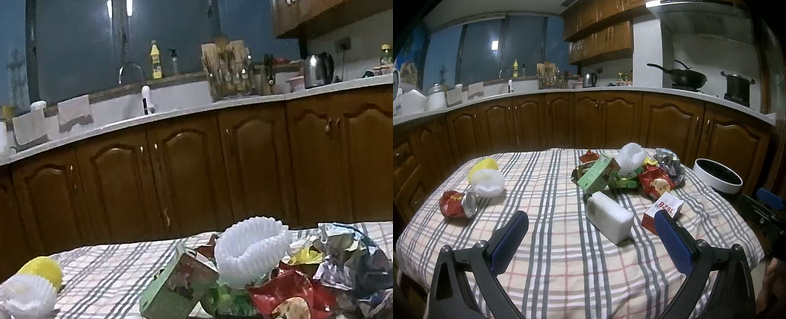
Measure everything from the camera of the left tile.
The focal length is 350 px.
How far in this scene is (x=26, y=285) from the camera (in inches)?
17.74

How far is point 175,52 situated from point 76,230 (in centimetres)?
127.2

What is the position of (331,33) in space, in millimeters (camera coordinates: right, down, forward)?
(812, -869, 2107)

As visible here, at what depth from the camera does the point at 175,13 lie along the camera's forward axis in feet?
7.502

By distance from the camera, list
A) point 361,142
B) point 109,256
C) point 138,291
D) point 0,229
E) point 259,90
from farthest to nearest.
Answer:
point 259,90, point 0,229, point 361,142, point 109,256, point 138,291

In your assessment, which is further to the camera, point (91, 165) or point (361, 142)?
point (91, 165)

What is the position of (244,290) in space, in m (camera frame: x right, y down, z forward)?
(0.045, 0.128, 0.327)

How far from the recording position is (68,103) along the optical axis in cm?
206.4

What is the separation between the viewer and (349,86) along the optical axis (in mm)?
1171

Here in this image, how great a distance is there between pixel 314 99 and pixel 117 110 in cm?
117.7

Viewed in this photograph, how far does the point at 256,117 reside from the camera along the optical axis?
173.3 centimetres

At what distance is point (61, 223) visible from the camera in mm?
1608

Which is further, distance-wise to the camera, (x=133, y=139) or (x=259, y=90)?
(x=259, y=90)

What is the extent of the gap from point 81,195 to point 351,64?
5.458ft

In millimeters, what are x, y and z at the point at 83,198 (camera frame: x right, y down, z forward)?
(-543, 157, 1623)

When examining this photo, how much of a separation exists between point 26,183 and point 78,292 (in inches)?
49.29

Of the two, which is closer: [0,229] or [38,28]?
[0,229]

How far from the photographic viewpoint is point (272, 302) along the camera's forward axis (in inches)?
11.64

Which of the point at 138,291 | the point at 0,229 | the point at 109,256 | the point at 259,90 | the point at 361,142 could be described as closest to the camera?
the point at 138,291

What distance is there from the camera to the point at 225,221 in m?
1.723

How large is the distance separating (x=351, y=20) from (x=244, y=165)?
106.8 cm

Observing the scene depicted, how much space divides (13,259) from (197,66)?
1547 millimetres

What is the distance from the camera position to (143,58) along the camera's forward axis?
7.349 ft
